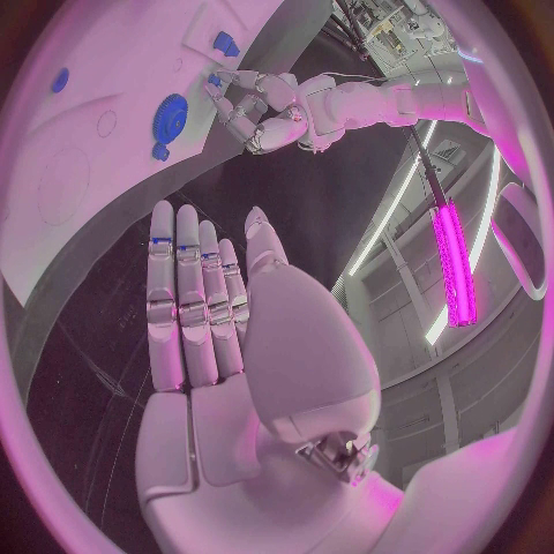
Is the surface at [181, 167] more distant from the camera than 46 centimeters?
no
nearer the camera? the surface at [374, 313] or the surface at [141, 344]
surface at [141, 344]
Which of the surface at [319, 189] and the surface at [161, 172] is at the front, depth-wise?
surface at [161, 172]
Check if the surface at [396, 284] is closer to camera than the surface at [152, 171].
no
